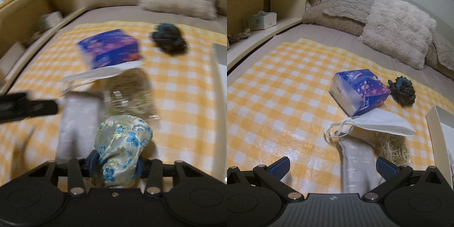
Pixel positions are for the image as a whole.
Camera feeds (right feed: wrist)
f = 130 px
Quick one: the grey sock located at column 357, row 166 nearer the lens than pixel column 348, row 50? Yes
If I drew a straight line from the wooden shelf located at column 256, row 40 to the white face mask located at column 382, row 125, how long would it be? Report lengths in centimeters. 50.4 cm
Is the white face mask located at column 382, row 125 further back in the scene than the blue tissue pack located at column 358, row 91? No
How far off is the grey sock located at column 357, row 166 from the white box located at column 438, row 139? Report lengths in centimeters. 24.2 cm
